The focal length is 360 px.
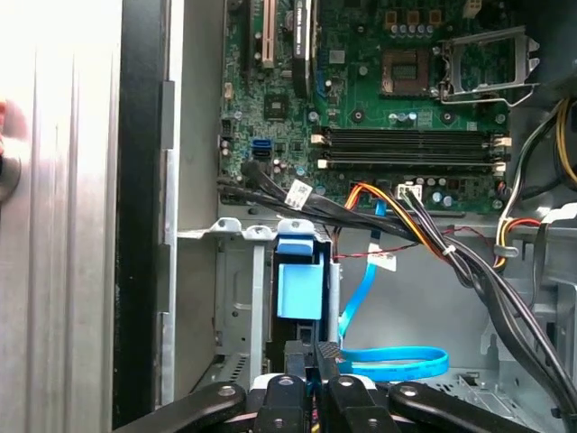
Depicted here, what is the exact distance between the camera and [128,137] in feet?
0.527

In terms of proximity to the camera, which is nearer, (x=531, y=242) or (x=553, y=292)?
(x=531, y=242)

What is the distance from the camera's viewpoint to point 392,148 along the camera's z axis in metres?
0.300

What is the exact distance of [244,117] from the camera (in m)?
0.314

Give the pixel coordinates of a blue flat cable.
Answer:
(397, 363)

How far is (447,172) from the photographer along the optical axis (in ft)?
0.973

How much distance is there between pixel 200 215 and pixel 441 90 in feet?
0.729

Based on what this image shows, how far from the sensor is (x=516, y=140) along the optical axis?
11.96 inches

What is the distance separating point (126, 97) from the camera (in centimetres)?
16.0

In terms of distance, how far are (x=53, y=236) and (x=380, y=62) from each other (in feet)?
1.147

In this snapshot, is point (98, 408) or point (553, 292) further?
point (98, 408)

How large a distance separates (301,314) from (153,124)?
11.1 centimetres

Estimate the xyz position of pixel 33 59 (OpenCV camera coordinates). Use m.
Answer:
(-0.252, -0.161, 0.352)

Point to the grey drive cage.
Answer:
(235, 298)

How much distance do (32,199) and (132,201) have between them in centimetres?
26.7

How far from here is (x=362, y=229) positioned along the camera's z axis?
0.263 meters

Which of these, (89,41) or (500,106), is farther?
(89,41)

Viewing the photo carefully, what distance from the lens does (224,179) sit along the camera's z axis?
313 millimetres

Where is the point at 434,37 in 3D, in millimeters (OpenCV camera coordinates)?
(125, -155, 300)
